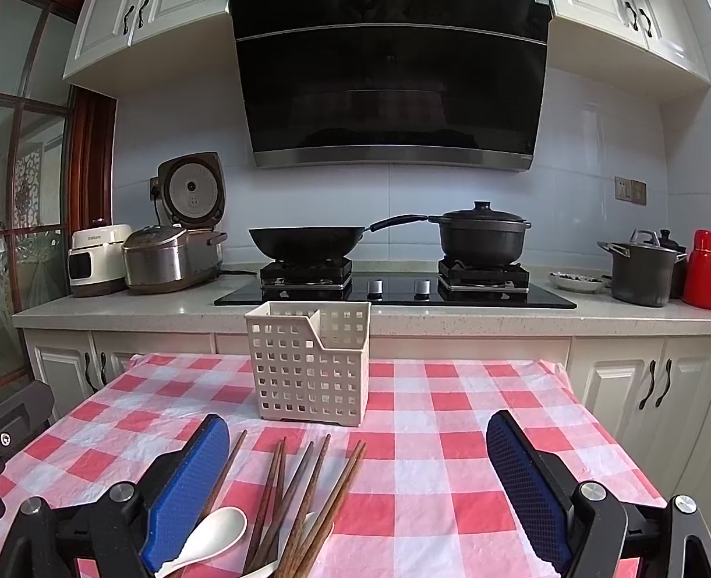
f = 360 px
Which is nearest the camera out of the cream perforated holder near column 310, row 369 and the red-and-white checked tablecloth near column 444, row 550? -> That's the red-and-white checked tablecloth.
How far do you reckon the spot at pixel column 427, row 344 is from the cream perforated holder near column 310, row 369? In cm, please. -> Roughly 28.9 cm in a straight line.
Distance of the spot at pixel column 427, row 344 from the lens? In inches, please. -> 25.7 in from the camera.
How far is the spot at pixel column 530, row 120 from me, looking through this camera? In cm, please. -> About 93.4 cm.
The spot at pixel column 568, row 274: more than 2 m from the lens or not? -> No.
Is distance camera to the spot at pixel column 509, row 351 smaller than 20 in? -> No.
